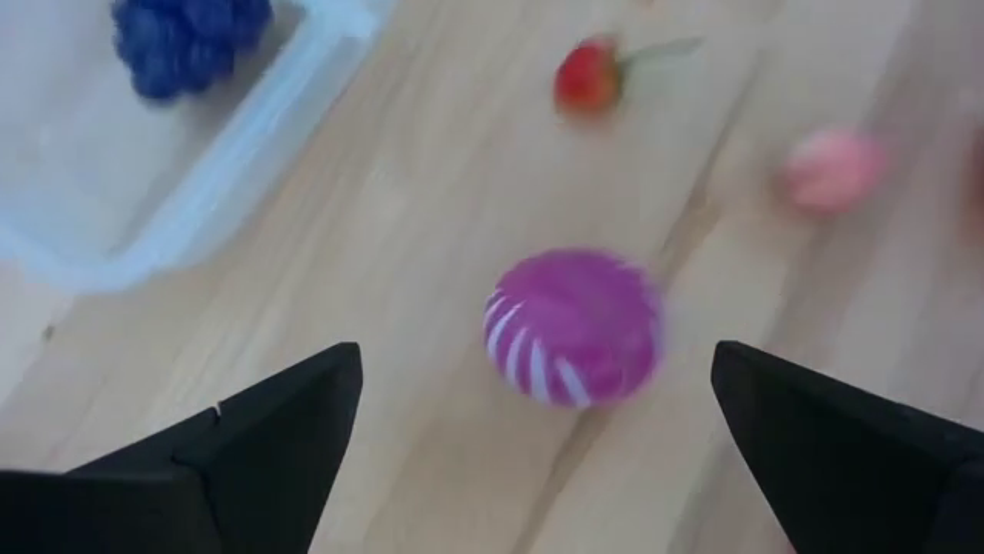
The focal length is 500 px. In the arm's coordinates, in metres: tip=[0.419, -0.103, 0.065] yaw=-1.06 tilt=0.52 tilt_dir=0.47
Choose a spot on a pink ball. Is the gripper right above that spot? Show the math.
Pink ball: at (572, 308)
Spot straight below the gripper: (530, 368)
Error right in the image ≈ 0.013 m
Error up in the image ≈ 0.017 m
Image right, in the arm's axes = (cos(yaw), sin(yaw)) = (cos(-1.06), sin(-1.06)) = (0.489, -0.872)
Image up, in the arm's axes = (-sin(yaw), cos(yaw)) = (0.872, 0.489)
Move = error right × image right + error up × image up = 0.013 × (0.489, -0.872) + 0.017 × (0.872, 0.489) = (0.021, -0.003) m
New position = tip + move = (0.419, -0.103) + (0.021, -0.003) = (0.440, -0.106) m
Length of the move = √(0.021² + (-0.003)²) = 0.021 m
Lined up (within 0.02 m)? 0.021 ≥ 0.02, so no
